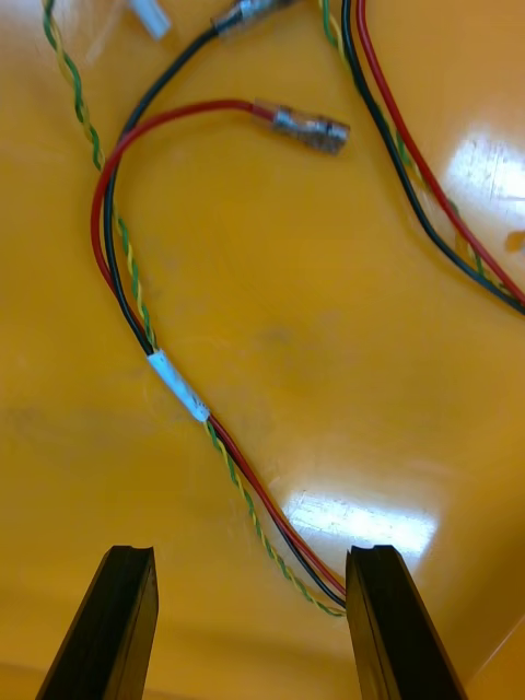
Query: Of the spot at (354, 678) and the spot at (418, 78), which is a longer way from the camera?
Result: The spot at (354, 678).
Query: Depth of the spot at (374, 596) from the viewer, in millimetres?
Result: 84 mm.
Query: Is the spot at (380, 376) less than 290 mm away from where the picture was taken?
Result: Yes.
Query: Give me the direct distance from the spot at (398, 231) to the spot at (380, 376). [millimetres]
Result: 41 mm.
Query: The spot at (398, 231): more than 200 mm from the lens or not?
Result: No.
Query: Order the spot at (324, 450) and the spot at (115, 218) by distance to the camera: which is closest?
Result: The spot at (115, 218).
Query: I need the actual distance from the spot at (354, 678) to the spot at (418, 78), not the on-screen one. [millimetres]
Result: 213 mm.
Query: Calculate the distance from the spot at (324, 450) to the spot at (374, 596). [millimetres]
Result: 52 mm.
